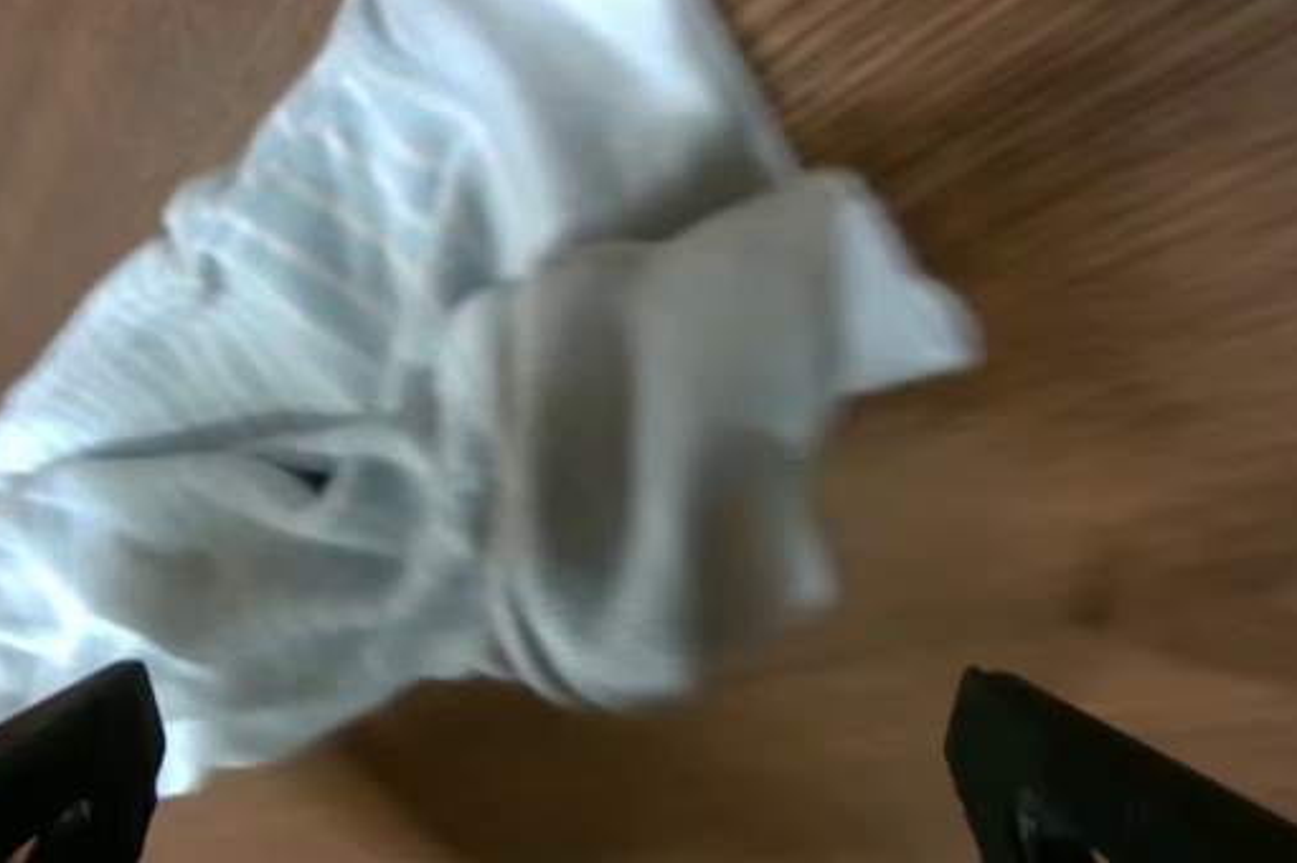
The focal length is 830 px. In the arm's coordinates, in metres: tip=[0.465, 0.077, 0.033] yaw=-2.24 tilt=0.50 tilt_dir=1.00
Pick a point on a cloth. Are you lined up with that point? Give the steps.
Cloth: pixel (397, 445)
Spot straight below the gripper: (703, 520)
Gap right in the image ~ -0.054 m
Gap up in the image ~ 0.002 m
Image right, in the arm's axes = (cos(yaw), sin(yaw)) = (cos(-2.24), sin(-2.24)) = (-0.620, -0.784)
Image up, in the arm's axes = (-sin(yaw), cos(yaw)) = (0.784, -0.620)
Move = gap right * image right + gap up * image up = -0.054 * (-0.620, -0.784) + 0.002 * (0.784, -0.620) = (0.035, 0.041) m
Goal = tip + move = (0.465, 0.077) + (0.035, 0.041) = (0.500, 0.118) m
Length of the move = sqrt(0.035**2 + 0.041**2) = 0.054 m
Lined up (within 0.02 m)? 0.054 >= 0.02, so no
